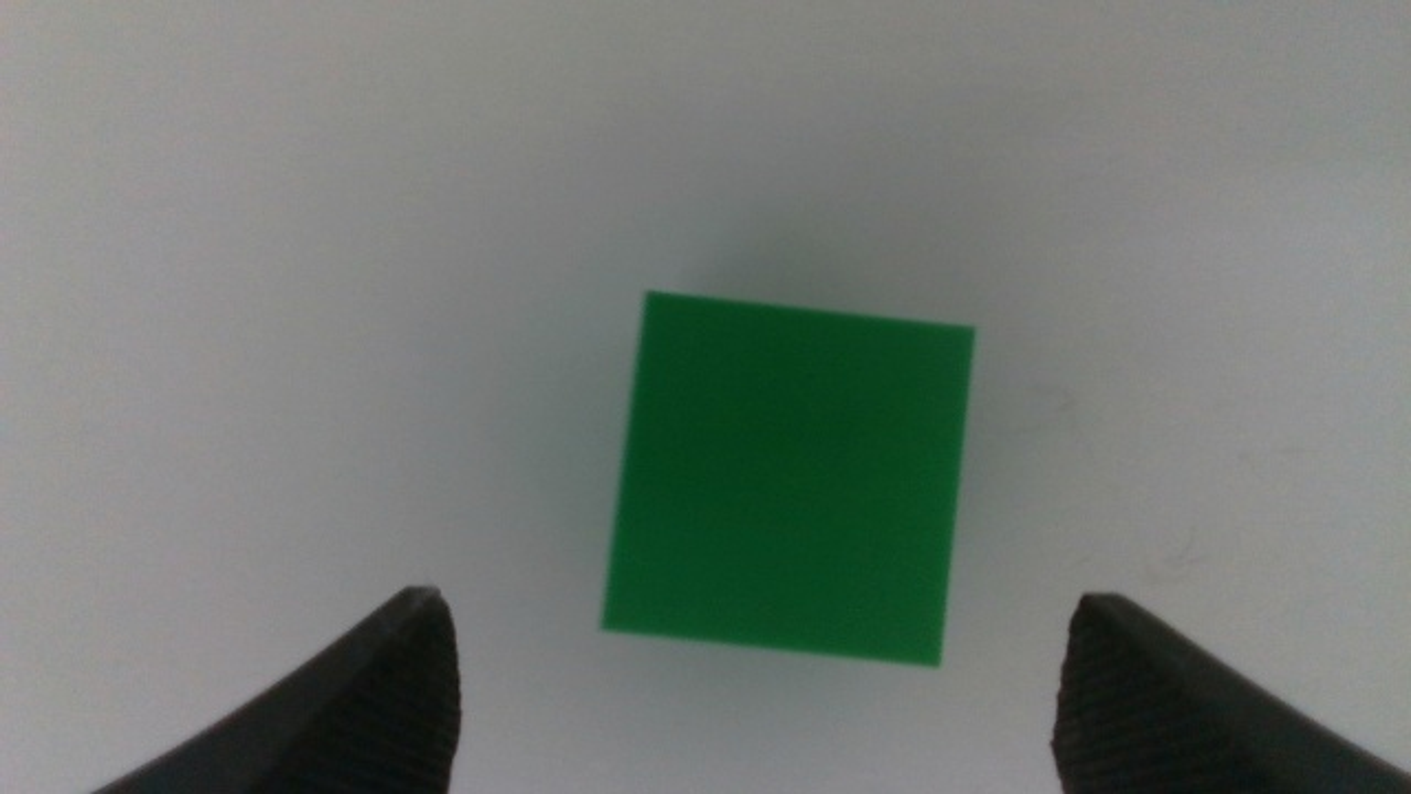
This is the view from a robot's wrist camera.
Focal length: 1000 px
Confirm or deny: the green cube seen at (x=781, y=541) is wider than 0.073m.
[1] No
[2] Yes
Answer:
[1] No
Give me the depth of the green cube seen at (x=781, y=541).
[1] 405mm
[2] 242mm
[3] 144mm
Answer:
[3] 144mm
